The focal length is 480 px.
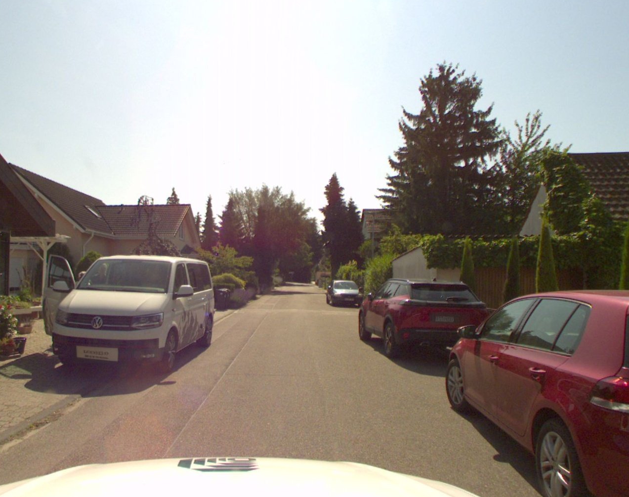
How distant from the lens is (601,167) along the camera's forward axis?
17005 mm

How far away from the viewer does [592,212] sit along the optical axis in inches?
592

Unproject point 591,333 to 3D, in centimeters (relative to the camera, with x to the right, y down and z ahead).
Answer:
(169, 55, 347)

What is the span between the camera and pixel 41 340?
8.84 m

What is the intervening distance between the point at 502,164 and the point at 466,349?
38.4 m

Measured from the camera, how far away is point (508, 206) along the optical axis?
38459 mm

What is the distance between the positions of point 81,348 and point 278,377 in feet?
9.79

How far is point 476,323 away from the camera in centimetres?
554

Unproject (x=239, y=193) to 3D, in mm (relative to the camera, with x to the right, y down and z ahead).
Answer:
(-8512, -5984, 52559)

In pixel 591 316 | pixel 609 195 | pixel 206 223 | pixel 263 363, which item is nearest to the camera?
pixel 591 316

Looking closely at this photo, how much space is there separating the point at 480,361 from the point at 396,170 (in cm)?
4113

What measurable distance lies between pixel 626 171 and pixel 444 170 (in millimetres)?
24866

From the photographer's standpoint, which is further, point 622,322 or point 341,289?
point 341,289

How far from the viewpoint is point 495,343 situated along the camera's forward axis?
5.41 metres

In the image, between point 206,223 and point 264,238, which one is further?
point 264,238

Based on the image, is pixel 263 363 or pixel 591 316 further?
pixel 263 363

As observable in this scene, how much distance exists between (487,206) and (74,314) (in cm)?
3812

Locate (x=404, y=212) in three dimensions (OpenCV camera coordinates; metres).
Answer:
(7.05, -2.93, 43.28)

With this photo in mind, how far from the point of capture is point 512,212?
129 ft

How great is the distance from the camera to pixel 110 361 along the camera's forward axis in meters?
7.42

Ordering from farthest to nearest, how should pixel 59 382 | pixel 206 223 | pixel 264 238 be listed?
pixel 264 238 > pixel 206 223 > pixel 59 382

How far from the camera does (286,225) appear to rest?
168 ft

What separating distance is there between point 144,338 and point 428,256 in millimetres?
9936
